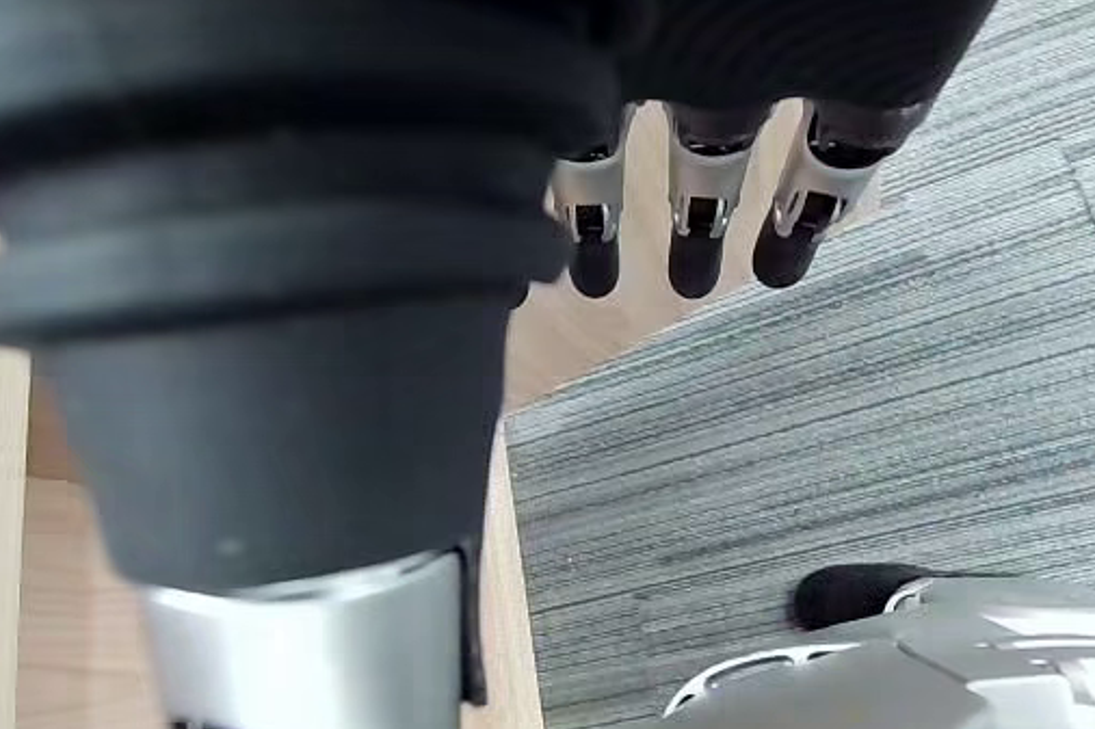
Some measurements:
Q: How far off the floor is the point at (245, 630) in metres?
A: Its height is 0.599 metres.
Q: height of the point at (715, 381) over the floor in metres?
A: It's 0.000 metres up.
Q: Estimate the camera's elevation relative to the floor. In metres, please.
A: The camera is at 0.637 metres.
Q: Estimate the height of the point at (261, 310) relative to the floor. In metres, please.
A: Its height is 0.607 metres.
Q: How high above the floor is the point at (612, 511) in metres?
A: Its height is 0.000 metres.
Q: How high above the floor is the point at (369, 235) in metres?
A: Its height is 0.605 metres.
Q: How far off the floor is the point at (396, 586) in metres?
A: It's 0.592 metres up.
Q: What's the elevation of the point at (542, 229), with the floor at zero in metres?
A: Its height is 0.592 metres.
